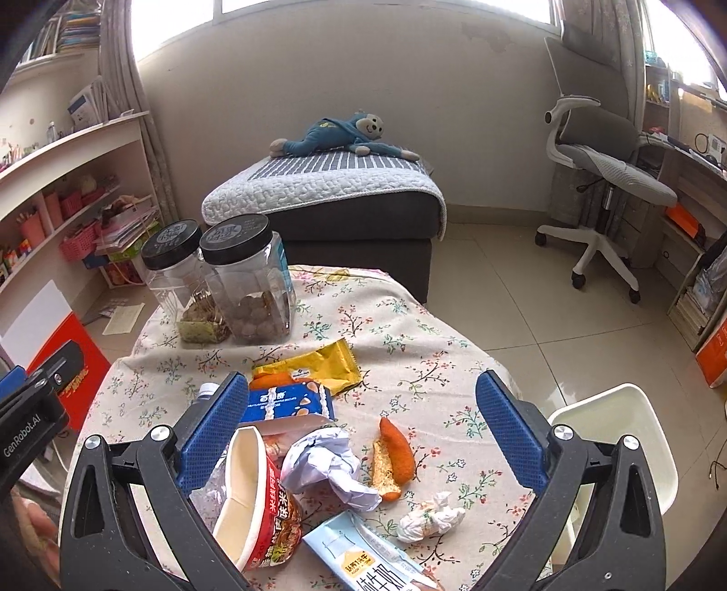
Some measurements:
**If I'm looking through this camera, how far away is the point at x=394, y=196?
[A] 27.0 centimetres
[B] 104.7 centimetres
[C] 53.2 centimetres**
C

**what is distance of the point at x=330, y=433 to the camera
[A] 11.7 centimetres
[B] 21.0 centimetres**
B

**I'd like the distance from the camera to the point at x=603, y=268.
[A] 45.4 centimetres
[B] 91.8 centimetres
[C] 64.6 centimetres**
B

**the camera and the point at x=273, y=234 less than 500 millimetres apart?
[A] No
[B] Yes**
B

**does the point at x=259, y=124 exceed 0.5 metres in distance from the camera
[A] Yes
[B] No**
A

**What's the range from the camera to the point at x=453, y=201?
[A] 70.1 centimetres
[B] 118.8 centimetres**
B

